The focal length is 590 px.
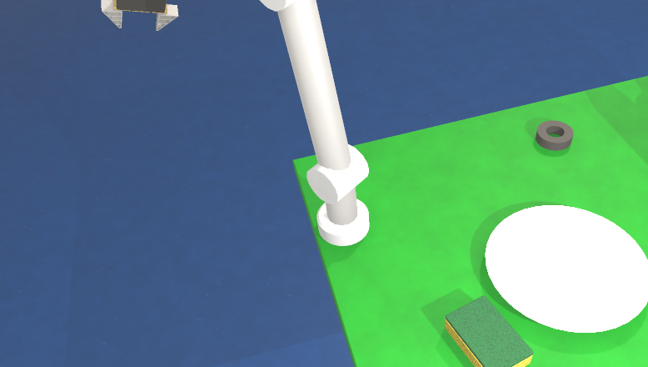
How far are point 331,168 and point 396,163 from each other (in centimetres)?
25.5

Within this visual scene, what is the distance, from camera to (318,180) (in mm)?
892

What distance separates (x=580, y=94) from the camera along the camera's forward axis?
118.5 centimetres

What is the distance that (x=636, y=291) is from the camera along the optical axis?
84.4 centimetres

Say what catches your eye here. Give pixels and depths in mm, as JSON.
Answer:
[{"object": "plate", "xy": [568, 268], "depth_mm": 895}, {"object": "sponge", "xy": [488, 339], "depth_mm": 797}]

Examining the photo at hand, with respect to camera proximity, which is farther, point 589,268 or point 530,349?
point 589,268

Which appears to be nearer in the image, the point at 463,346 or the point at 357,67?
the point at 463,346

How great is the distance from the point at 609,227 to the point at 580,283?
11.5 cm

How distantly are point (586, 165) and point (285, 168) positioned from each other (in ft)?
4.828

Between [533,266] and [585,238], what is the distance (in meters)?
0.101

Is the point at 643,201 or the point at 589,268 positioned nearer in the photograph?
the point at 589,268

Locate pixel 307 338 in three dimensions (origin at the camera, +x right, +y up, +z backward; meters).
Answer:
(-0.050, -0.477, -1.832)

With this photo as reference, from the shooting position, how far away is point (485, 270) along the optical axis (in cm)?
91.2

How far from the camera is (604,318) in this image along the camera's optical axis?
2.694 ft

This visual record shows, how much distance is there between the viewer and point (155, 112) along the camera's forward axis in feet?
8.959

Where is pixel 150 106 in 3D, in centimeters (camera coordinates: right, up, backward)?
(-80.8, 35.9, -276.7)

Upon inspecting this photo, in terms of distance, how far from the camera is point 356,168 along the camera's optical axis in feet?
2.926

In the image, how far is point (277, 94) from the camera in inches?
107.61
